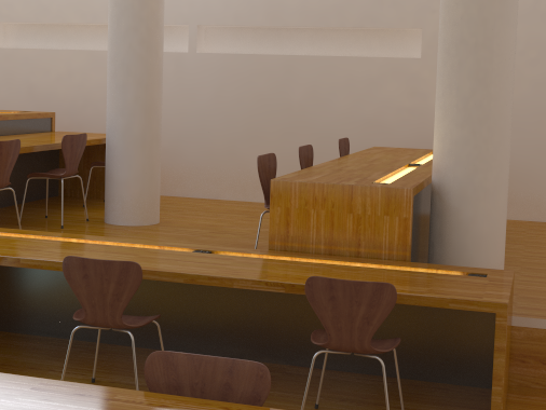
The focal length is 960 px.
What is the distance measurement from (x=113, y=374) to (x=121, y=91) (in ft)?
9.51

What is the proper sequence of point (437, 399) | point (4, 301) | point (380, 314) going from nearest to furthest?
point (380, 314)
point (437, 399)
point (4, 301)

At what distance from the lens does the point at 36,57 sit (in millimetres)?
9460

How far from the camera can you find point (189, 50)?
9.00 metres

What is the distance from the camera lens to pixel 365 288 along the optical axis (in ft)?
13.0

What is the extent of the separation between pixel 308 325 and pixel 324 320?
1.03 meters

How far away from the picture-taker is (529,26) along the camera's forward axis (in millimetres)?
8135

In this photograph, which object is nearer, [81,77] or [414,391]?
[414,391]

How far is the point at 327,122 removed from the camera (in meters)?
8.72

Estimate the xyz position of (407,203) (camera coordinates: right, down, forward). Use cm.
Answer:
(69, -1, 492)

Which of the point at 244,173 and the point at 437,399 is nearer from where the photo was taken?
the point at 437,399

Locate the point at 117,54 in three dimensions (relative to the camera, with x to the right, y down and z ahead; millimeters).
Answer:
(-1177, -1136, 7171)

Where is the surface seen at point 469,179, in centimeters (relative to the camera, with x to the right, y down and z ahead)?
(108, -14, 524)

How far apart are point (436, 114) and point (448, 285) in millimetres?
1327

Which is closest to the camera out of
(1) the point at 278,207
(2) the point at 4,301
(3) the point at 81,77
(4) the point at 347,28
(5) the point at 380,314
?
(5) the point at 380,314

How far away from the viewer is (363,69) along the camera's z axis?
857 centimetres

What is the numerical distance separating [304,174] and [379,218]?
0.66m

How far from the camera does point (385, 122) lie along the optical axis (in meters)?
8.57

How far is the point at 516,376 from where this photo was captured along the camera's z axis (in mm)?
4854

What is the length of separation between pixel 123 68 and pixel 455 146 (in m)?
2.95

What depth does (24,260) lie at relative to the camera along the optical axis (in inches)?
185

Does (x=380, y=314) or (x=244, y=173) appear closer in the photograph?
(x=380, y=314)

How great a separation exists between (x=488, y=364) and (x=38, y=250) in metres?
2.35
